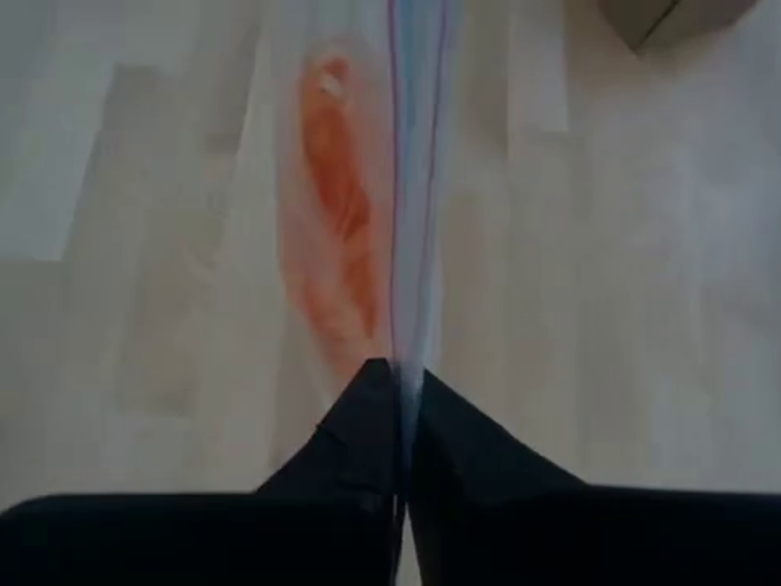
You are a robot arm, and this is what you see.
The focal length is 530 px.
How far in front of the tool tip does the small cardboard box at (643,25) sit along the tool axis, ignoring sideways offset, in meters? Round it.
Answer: 0.32 m.
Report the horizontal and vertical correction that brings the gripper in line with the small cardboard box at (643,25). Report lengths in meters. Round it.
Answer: Right: 0.20 m / up: 0.10 m.
